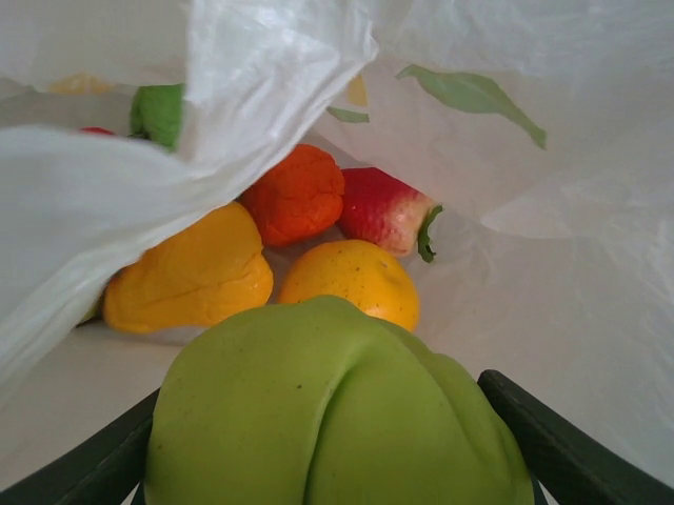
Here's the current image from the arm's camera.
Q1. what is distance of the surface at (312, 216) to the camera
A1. 23.1 cm

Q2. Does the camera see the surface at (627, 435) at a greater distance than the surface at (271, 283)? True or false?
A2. true

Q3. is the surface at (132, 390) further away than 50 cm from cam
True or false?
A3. false

